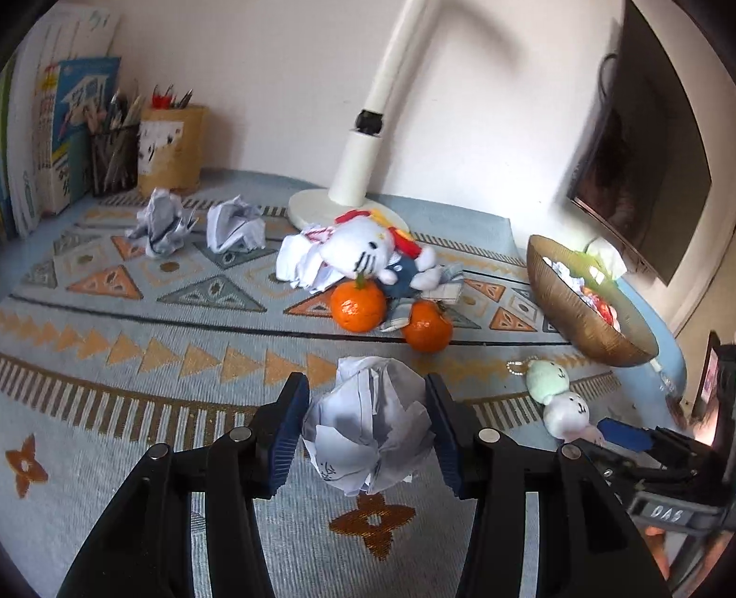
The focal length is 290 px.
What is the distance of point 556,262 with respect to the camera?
396 mm

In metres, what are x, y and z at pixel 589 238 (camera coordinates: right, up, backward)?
(0.579, 0.162, -0.580)

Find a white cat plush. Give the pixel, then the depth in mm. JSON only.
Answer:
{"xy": [362, 250], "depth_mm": 197}

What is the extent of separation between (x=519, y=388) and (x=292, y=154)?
0.41m

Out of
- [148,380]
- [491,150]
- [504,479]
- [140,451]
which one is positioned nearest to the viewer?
[504,479]

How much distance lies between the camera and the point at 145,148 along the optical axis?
234 mm

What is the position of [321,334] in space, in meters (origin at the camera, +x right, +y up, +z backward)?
(-0.033, -0.025, -0.200)

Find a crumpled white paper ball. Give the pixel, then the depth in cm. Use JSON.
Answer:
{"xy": [362, 443], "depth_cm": 8.6}

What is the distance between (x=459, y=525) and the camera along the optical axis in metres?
0.12

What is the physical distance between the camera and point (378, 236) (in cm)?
20.4

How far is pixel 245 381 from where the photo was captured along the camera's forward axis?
152 millimetres

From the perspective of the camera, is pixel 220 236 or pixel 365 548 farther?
pixel 220 236

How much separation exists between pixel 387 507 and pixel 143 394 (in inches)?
5.67

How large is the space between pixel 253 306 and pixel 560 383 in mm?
254

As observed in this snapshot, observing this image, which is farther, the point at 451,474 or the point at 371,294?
the point at 371,294

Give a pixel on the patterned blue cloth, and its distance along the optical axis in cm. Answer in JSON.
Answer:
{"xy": [131, 438], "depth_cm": 9.6}

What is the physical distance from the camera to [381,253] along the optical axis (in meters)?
0.20

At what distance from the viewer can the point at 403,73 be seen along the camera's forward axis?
1.037 feet

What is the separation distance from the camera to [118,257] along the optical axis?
18.6 cm

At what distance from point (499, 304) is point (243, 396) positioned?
290mm

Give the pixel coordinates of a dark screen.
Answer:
(648,146)
